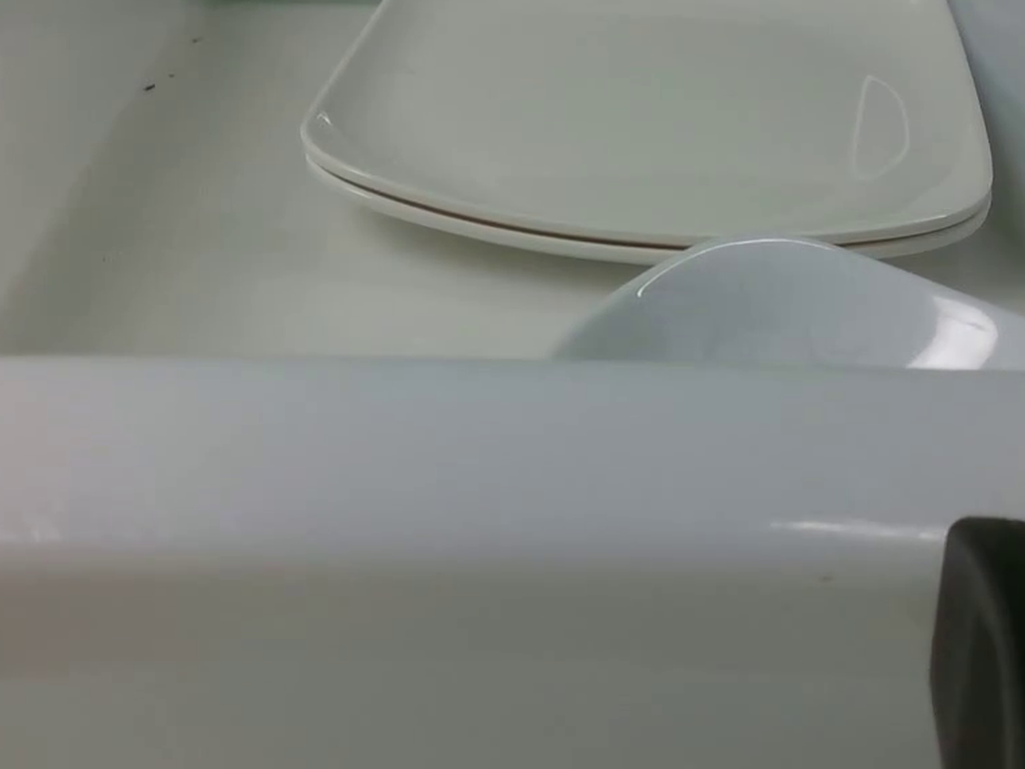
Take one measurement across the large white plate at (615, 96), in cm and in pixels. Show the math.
Physical span ~ 24.1 cm
Edges: (334, 73), (980, 116)
Span in the image = sqrt((980 - 334)**2 + (116 - 73)**2) = 647 px
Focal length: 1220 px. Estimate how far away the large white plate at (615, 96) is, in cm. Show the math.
Distance from the camera = focal length * physical span / span in the image = 1220 * 24.1 / 647 = 45.4 cm
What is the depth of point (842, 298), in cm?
32.6
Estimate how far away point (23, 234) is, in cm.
40.1
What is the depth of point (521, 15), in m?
0.529
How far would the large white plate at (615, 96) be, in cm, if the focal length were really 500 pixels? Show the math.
Distance from the camera = focal length * physical span / span in the image = 500 * 24.1 / 647 = 18.6 cm
